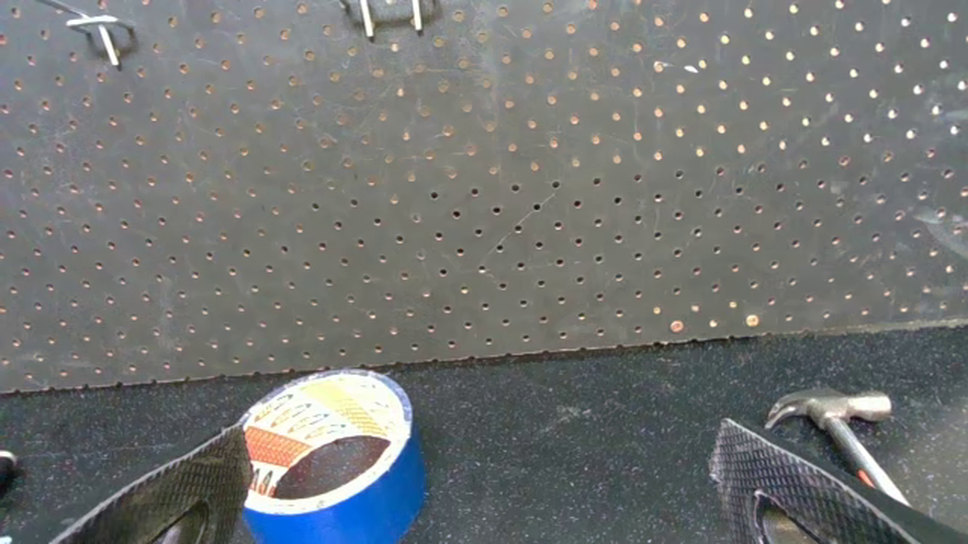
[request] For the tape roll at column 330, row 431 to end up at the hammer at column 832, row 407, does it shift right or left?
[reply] right
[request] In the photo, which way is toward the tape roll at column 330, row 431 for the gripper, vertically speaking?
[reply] down
